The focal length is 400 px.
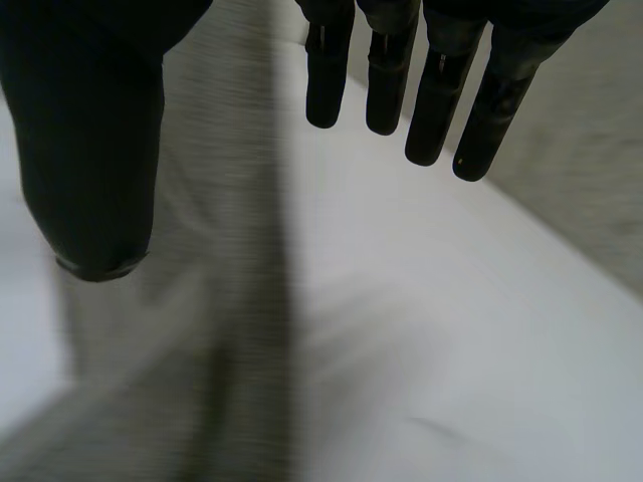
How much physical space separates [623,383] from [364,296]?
31.4 centimetres

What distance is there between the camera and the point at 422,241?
1.531ft

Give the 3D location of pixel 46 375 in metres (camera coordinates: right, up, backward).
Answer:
(-0.139, -0.070, -0.200)

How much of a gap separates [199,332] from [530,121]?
629 millimetres

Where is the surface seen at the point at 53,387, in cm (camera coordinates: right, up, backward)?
(-13.3, -7.5, -19.7)

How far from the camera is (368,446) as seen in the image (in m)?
0.243

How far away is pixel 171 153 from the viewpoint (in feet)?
1.281

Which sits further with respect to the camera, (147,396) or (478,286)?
(478,286)

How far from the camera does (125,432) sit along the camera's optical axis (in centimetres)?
19.8

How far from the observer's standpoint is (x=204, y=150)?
416 mm

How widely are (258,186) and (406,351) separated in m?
0.216

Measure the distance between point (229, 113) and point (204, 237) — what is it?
0.227 metres

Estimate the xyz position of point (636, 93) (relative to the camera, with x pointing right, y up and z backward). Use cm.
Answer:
(44.3, 20.0, -54.6)

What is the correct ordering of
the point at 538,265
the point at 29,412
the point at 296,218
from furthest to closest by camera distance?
1. the point at 538,265
2. the point at 296,218
3. the point at 29,412

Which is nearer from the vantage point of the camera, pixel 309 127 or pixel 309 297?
pixel 309 297

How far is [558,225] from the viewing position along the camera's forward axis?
64.0 cm

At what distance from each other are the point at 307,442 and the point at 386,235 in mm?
257

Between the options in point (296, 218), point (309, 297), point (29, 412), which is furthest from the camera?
point (296, 218)

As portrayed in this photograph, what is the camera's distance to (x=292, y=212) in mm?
400

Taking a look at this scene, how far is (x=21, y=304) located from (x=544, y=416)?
389 mm

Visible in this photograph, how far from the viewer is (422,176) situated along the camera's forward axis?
0.629m

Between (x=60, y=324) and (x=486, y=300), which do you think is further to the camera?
(x=486, y=300)

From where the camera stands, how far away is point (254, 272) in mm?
317
